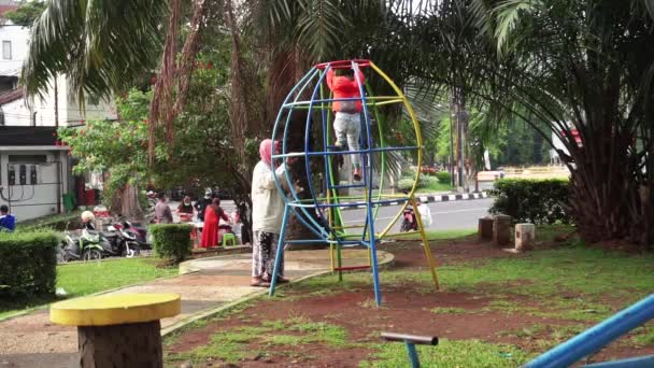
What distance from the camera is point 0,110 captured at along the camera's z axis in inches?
1679

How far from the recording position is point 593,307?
7469mm

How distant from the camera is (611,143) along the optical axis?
495 inches

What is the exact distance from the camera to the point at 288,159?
9.48m

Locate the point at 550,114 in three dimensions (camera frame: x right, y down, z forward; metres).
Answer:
(3.47, -1.08, 13.39)

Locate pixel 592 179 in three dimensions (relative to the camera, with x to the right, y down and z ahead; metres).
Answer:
(3.98, -0.07, 12.92)

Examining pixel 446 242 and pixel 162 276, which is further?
pixel 446 242

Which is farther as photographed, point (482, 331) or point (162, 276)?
point (162, 276)

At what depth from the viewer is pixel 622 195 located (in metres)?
12.7

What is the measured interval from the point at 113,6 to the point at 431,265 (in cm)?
479

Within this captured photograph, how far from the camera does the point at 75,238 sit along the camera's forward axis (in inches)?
757

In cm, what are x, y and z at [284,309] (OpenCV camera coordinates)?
(-38, 113, 776)

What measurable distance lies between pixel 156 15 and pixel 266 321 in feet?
18.0

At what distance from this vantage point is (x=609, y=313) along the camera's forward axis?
7.11 meters

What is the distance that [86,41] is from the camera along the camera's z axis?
1052 cm

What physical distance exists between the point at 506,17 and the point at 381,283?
3.23 meters

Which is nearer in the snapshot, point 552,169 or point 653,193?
point 653,193

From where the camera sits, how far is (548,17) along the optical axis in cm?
1103

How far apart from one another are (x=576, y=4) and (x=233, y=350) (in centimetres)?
711

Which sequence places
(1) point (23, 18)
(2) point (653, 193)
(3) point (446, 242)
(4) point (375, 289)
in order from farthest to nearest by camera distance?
(1) point (23, 18) → (3) point (446, 242) → (2) point (653, 193) → (4) point (375, 289)

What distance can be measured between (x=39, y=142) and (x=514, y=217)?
21.7 meters

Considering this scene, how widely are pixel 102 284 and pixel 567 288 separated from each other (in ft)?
22.7

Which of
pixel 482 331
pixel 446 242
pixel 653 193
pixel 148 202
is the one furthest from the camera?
pixel 148 202
